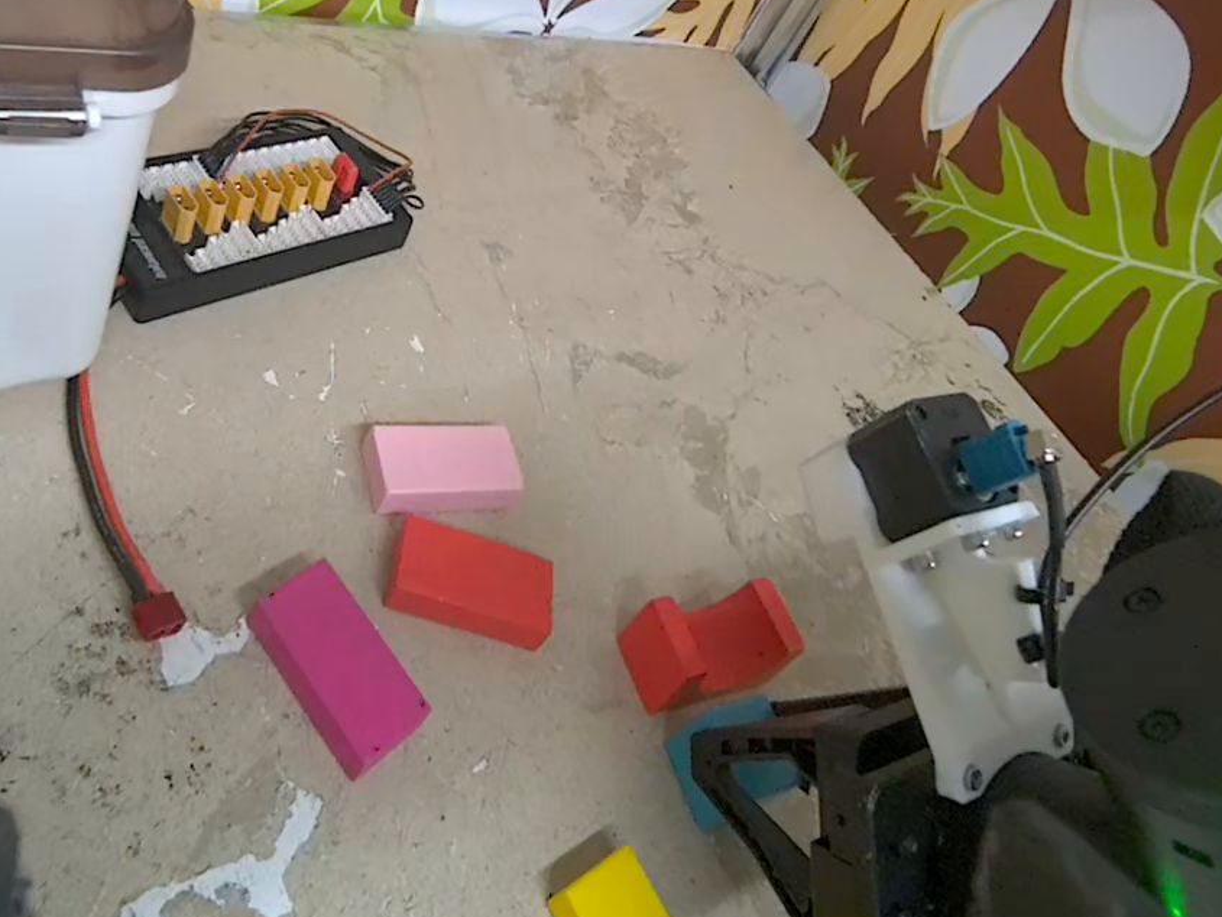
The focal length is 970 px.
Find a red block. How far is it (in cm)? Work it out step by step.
Location: (464, 582)
Opposite edges: (395, 559), (552, 606)
Span in the image = sqrt((552 - 395)**2 + (606 - 559)**2) = 164 px
True span ~ 6.0 cm
Depth = focal length * true span / span in the image = 970 * 6.0 / 164 = 35.5 cm
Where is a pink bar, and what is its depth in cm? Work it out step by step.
Location: (320, 635)
Opposite edges: (283, 586), (394, 747)
Span in the image = sqrt((394 - 283)**2 + (747 - 586)**2) = 196 px
True span ~ 5.9 cm
Depth = focal length * true span / span in the image = 970 * 5.9 / 196 = 29.2 cm
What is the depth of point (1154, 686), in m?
0.17
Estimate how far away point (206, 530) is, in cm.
33.9
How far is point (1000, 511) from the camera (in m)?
0.26
